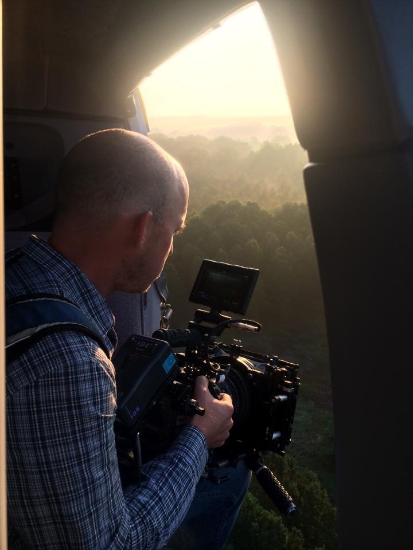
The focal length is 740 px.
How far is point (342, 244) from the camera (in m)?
0.89
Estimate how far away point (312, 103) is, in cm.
86.8
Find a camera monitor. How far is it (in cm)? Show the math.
Location: (224, 286)
Endpoints: (193, 286), (254, 286)
Apparent span = 254 - 193 = 61 px
Actual span: about 11.1 cm
Distance from the camera = focal length * actual span / apparent span = 740 * 11.1 / 61 = 134.7 cm
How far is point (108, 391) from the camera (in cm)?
92.8
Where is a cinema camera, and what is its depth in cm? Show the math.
Location: (225, 373)
Endpoints: (203, 261), (220, 481)
Apparent span = sqrt((220 - 203)^2 + (481 - 261)^2) = 221 px
Actual span: about 37.7 cm
Distance from the camera = focal length * actual span / apparent span = 740 * 37.7 / 221 = 126.2 cm
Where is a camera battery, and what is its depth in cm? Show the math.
Location: (141, 378)
Endpoints: (128, 434), (153, 338)
Apparent span = sqrt((153 - 128)^2 + (434 - 338)^2) = 99 px
Actual span: about 14.7 cm
Distance from the camera = focal length * actual span / apparent span = 740 * 14.7 / 99 = 109.9 cm
